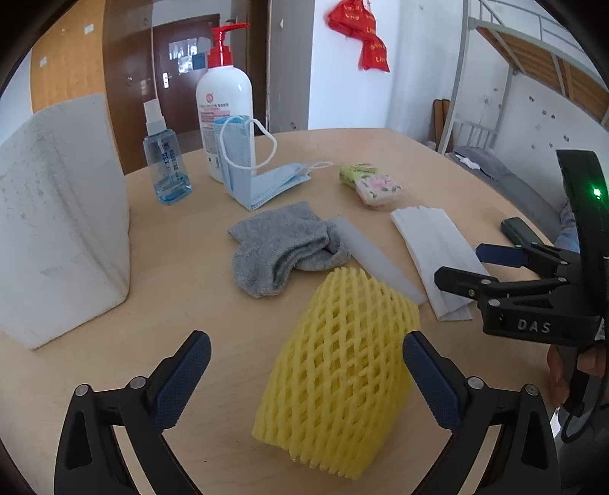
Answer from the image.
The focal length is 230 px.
How far from point (489,279) is point (185,268), in cm? Digits only. 22.9
Depth reading at point (185,268), in cm? Digits only. 17.6
Which is further off, point (416,444) or point (460,307)? point (460,307)
